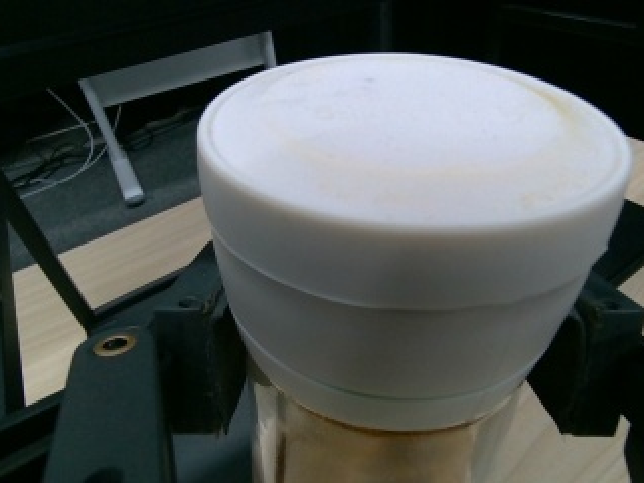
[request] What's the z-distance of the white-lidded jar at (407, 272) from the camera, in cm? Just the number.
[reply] 4.9
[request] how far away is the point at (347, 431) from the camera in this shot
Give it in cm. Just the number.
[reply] 7.0
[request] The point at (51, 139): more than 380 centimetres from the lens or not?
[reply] no
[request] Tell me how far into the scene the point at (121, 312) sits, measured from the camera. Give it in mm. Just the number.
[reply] 325
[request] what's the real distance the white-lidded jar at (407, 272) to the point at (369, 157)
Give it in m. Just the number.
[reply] 0.016
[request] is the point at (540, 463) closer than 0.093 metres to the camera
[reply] no
